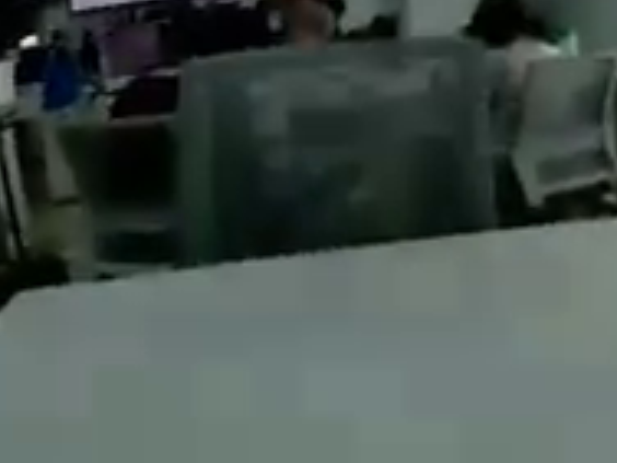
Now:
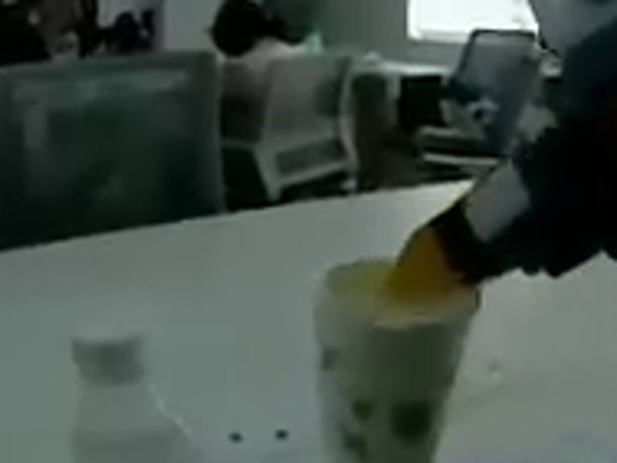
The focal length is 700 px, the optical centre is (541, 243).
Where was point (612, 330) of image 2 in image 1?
out of view
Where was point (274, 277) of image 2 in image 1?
[566, 320]
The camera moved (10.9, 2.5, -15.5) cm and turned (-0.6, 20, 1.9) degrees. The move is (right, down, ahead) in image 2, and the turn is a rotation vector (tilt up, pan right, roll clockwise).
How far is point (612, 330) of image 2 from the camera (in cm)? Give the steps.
In image 1: out of view, so can't triangulate
Depth by eye: about 61.9 cm
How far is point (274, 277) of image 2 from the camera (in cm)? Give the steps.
In image 1: (566, 320)
Lens distortion: too large to triangulate
Depth by eye: about 71.5 cm
